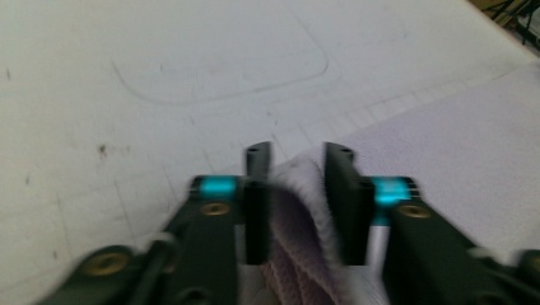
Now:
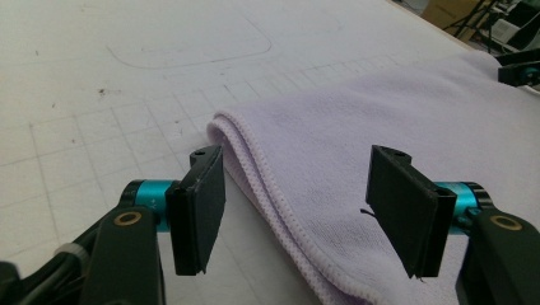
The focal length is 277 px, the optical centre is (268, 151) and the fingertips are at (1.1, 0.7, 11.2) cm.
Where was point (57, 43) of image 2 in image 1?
[41, 56]
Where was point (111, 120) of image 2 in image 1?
[115, 207]
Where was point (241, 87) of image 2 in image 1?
[294, 137]
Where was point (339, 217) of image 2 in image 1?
out of view
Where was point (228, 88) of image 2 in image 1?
[278, 139]
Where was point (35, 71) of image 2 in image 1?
[2, 111]
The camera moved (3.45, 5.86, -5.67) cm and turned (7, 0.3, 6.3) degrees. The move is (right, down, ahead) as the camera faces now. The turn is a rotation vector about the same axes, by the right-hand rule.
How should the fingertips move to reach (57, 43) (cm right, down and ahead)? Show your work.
Same point in image 1: (41, 56)
Lens distortion: small
Corrected for the turn = (41, 56) rotated by (-7, -0.3, -6.3) degrees = (38, 117)
Parallax in y = 117 − 43 = 74 px
Pixels from centre = 117 − 151 = -34 px
Depth = (focal length × move down − pixels from centre × move ahead) ÷ parallax = (277 × 5.86 − (-34) × (-5.67)) ÷ 74 = (1623.22 − 192.78) ÷ 74 = 1430.44 ÷ 74 = 19.3 cm
Right of the camera ≈ -14.9 cm
Down from the camera ≈ -7.6 cm
From the fingertips = (right, down, depth) − fingertips = (-14.9, -7.6, 19.3) − (1.1, 0.7, 11.2) = (-16.0, -8.3, 8.1) cm
If I closed now, would that point be between the fingertips? no
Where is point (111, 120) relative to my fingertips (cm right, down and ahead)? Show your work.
Same point in image 1: (115, 207)
Lens distortion: small
Corrected for the turn = (115, 207) rotated by (-7, -0.3, -6.3) degrees = (117, 261)
Parallax in y = 261 − 120 = 141 px
Pixels from centre = 261 − 151 = 110 px
Depth = (focal length × move down − pixels from centre × move ahead) ÷ parallax = (277 × 5.86 − 110 × (-5.67)) ÷ 141 = (1623.22 − (-623.7)) ÷ 141 = 2246.92 ÷ 141 = 15.9 cm
Right of the camera = (x − centre x) × depth ÷ focal length = (111 − 268) × 15.9 ÷ 277 = -9.0 cm
Down from the camera = (y − centre y) × depth ÷ focal length = (120 − 151) × 15.9 ÷ 277 = -1.8 cm
From the fingertips = (right, down, depth) − fingertips = (-9.0, -1.8, 15.9) − (1.1, 0.7, 11.2) = (-10.1, -2.5, 4.7) cm
If I closed now, would that point be between the fingertips? no
